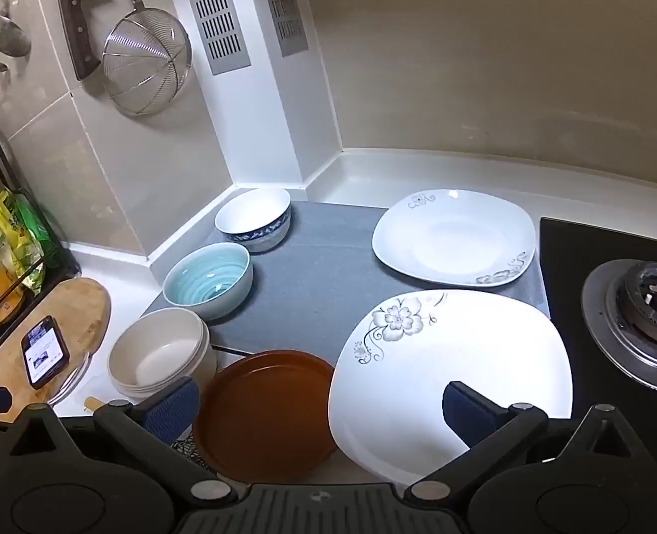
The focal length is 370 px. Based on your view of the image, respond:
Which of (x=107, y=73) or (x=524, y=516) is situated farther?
(x=107, y=73)

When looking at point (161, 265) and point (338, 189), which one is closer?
point (161, 265)

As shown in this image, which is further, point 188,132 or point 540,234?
point 188,132

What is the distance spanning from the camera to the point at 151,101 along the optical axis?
45.0cm

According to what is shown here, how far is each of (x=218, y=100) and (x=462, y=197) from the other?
411mm

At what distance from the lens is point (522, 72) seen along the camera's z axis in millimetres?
440

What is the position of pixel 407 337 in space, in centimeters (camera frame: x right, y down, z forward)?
(7.5, 6.6, 34.2)

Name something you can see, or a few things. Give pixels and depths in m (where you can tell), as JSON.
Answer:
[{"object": "brown plate", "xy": [270, 409], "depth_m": 0.335}, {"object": "gas burner", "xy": [655, 320]}, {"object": "strainer", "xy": [146, 60], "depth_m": 0.402}]

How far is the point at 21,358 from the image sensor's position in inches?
18.22

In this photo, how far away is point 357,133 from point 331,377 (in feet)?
1.487

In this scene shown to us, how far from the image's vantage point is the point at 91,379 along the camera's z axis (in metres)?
0.416

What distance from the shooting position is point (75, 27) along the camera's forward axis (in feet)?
1.059

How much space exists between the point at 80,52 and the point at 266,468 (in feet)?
1.735

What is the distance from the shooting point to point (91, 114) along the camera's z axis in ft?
1.293

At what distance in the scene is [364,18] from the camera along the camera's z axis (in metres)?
0.492

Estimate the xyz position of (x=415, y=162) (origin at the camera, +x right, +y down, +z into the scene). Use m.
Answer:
(0.147, -0.179, 0.609)

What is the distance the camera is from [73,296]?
1.852 feet

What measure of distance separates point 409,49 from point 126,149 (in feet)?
1.444
